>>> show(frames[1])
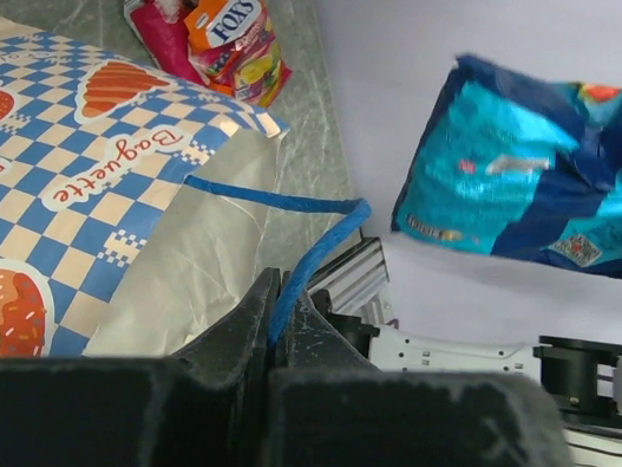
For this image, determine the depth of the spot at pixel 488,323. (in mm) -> approx. 832 millimetres
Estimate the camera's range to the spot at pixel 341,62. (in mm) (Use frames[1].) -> approx. 809 millimetres
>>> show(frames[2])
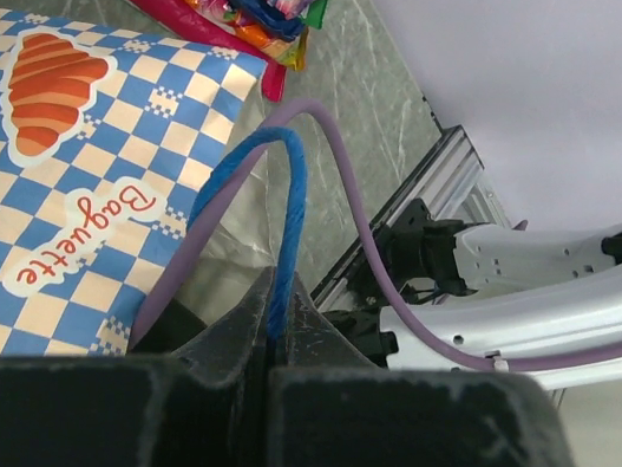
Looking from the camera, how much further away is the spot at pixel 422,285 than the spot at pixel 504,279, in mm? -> approx. 178 millimetres
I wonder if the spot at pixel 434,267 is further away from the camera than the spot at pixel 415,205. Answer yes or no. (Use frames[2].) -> no
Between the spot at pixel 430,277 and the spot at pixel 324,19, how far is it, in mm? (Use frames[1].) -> approx. 501 millimetres
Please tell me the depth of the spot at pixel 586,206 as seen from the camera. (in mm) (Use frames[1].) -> approx. 266 millimetres
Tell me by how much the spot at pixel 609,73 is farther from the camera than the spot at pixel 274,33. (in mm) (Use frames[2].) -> approx. 158 millimetres
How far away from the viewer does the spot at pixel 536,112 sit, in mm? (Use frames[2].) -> approx. 712 millimetres
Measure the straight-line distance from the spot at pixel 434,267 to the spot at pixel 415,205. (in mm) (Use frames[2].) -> approx. 153 millimetres
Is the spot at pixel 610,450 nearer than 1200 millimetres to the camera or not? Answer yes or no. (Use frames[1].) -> yes
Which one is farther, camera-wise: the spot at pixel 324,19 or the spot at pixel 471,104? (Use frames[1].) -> the spot at pixel 324,19
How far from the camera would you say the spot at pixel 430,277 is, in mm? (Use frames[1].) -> approx. 866 millimetres
